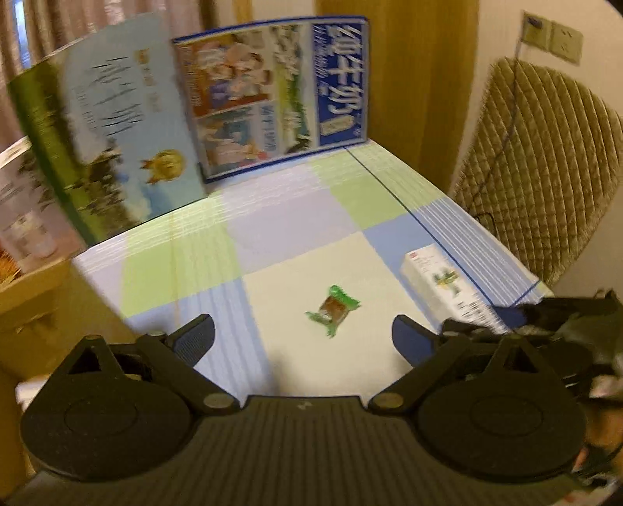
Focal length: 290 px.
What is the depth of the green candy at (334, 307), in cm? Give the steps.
Real span ≈ 3.6 cm
Edge pixels: (320, 324), (348, 293)
Span in pixels = √((348 − 320)² + (324 − 293)²) = 42 px
Distance = focal length × real span ÷ span in pixels = 290 × 3.6 ÷ 42 = 24.9 cm
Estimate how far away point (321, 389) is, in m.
0.193
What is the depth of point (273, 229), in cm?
31.2
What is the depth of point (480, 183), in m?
0.717
